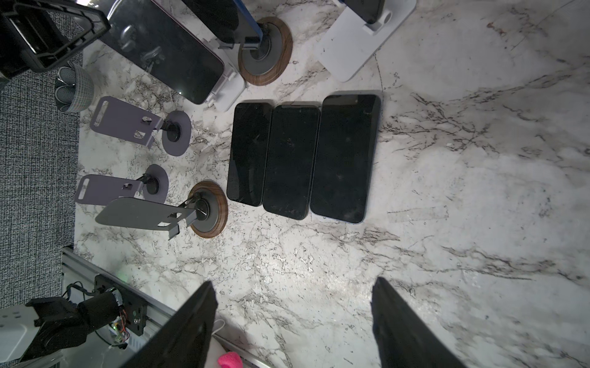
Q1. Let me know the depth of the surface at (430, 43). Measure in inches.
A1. 8.9

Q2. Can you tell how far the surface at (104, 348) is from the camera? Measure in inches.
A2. 20.0

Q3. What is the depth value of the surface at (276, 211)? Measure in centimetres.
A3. 29.9

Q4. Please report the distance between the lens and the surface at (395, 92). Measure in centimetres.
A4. 24.0

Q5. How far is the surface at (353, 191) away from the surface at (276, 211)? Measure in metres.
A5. 0.112

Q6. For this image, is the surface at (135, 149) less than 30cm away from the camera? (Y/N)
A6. N.

